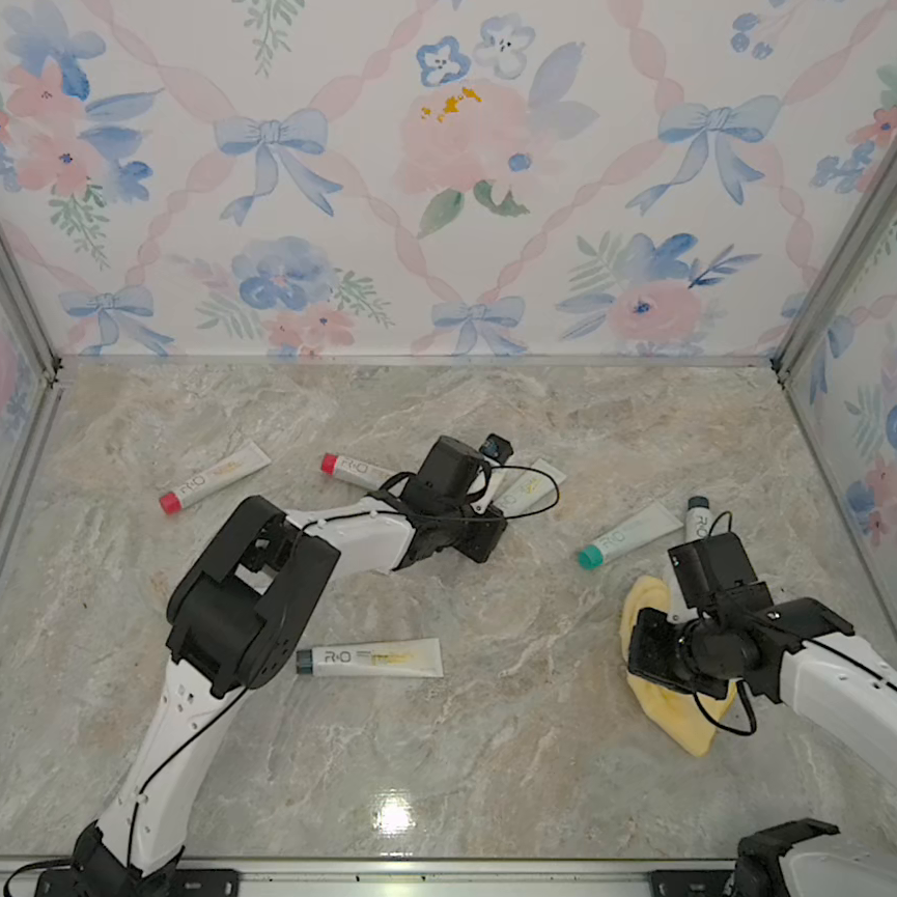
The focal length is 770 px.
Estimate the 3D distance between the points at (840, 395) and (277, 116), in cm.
90.0
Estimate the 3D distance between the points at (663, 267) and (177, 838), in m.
0.959
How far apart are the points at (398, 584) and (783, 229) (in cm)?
72.8
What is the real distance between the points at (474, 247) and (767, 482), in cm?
52.9
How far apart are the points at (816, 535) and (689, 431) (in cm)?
22.0
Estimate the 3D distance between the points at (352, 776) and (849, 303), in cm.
94.8
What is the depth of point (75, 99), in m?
0.939
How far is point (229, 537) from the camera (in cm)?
61.9
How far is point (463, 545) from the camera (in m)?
0.942
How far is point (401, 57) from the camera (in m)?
0.907
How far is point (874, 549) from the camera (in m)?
1.069
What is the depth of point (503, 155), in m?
1.004
